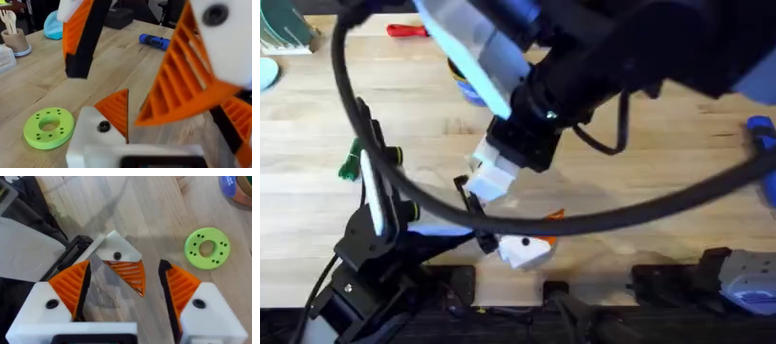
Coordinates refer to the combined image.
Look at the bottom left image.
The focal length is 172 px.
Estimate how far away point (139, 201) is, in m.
0.38
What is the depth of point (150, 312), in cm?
41.0
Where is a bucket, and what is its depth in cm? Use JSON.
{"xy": [247, 187], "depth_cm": 27.1}
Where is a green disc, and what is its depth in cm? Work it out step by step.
Pixel: (206, 247)
Edges: (192, 233), (222, 263)
Size in the image = √((222 − 192)² + (263 − 233)²) = 42 px
Actual size ≈ 8.9 cm
Distance from the camera = focal length × actual size ÷ size in the image = 172 × 8.9 ÷ 42 = 36.4 cm
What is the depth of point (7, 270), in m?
0.17
